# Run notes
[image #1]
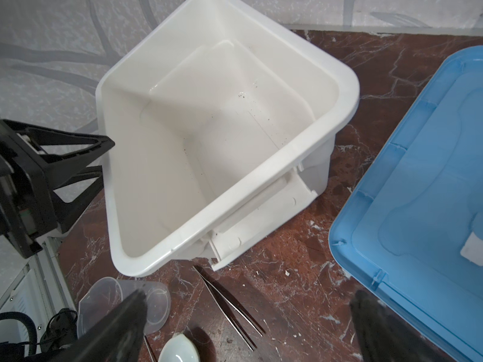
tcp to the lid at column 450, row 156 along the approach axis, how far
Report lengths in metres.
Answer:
About 0.170 meters.
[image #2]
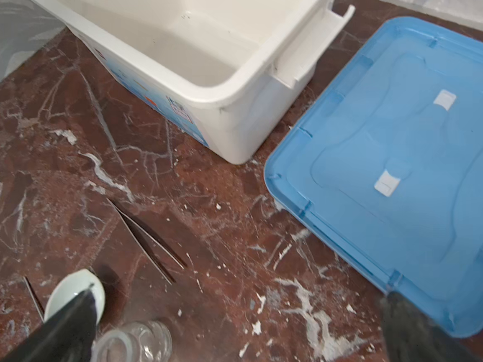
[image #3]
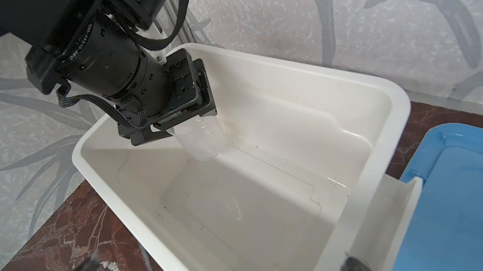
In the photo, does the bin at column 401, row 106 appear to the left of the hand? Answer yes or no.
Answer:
No.
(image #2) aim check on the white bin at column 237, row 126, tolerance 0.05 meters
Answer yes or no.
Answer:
Yes.
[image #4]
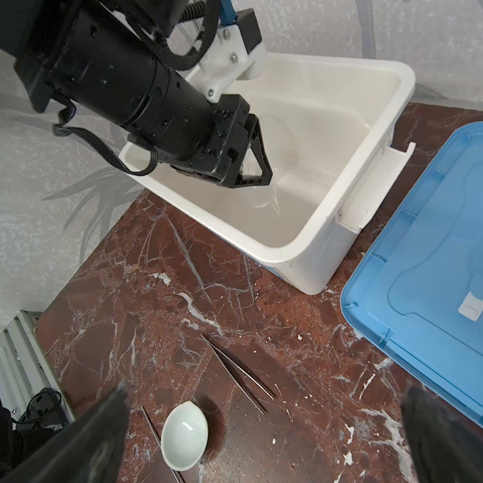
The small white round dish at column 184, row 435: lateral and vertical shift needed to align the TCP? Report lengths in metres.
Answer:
Left by 0.095 meters / down by 0.272 meters.
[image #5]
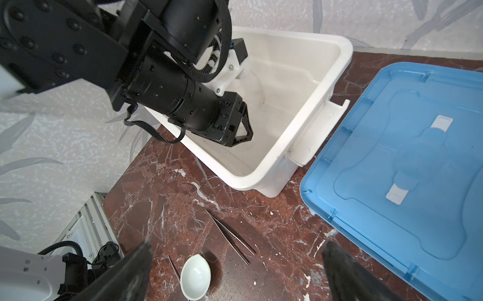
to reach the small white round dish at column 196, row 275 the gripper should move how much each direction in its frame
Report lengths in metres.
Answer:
Left by 0.073 meters / down by 0.262 meters / forward by 0.132 meters.
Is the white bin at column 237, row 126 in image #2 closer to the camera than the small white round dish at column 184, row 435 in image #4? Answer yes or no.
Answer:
Yes.
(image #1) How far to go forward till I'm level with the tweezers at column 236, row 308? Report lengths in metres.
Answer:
About 0.118 meters.
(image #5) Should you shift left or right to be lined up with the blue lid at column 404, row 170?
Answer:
Right.
